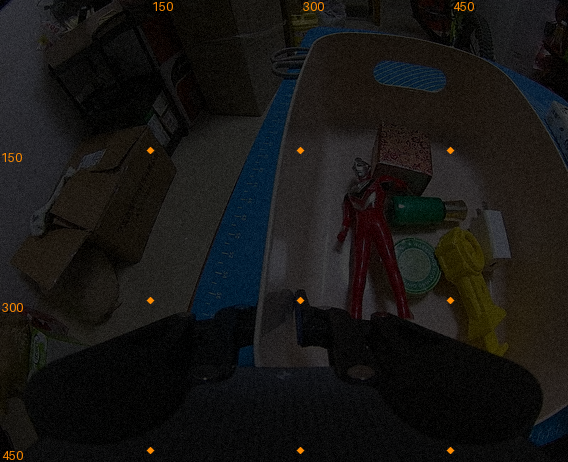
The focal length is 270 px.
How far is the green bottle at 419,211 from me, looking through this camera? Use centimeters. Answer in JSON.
{"answer_cm": 20.9}
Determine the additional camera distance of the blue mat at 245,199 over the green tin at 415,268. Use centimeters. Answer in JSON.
{"answer_cm": 7.4}
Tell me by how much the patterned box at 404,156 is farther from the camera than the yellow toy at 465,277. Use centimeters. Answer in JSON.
{"answer_cm": 4.9}
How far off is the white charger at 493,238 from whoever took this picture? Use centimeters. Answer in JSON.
{"answer_cm": 17.4}
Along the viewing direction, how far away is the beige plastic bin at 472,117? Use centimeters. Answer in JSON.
{"answer_cm": 22.3}
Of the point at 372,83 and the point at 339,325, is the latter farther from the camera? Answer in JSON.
{"answer": false}
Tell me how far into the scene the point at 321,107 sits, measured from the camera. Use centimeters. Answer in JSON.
{"answer_cm": 24.0}
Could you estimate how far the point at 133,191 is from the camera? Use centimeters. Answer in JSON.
{"answer_cm": 71.0}
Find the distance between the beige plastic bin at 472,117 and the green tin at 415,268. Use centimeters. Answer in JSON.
{"answer_cm": 19.4}
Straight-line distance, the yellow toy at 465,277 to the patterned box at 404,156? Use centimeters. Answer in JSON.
{"answer_cm": 12.0}
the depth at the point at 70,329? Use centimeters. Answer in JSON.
{"answer_cm": 69.0}
